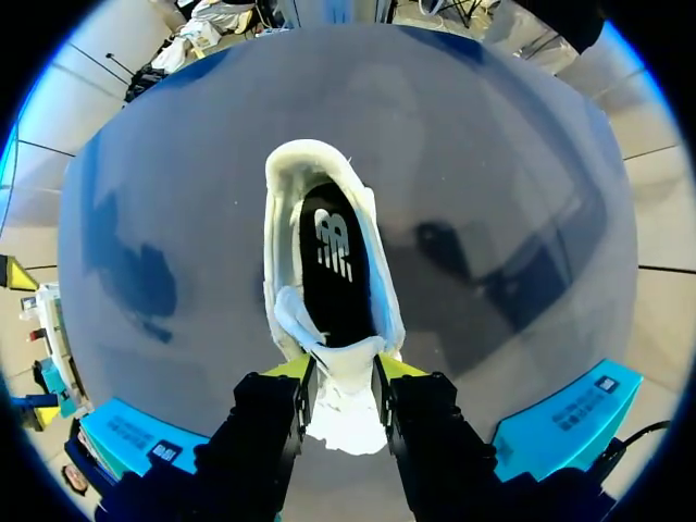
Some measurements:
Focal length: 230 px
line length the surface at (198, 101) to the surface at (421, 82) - 31.4 cm
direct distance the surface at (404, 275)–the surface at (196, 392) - 31.8 cm
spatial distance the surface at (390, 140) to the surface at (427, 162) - 4.6 cm
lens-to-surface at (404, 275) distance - 22.6 cm
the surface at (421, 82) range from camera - 21.4 cm
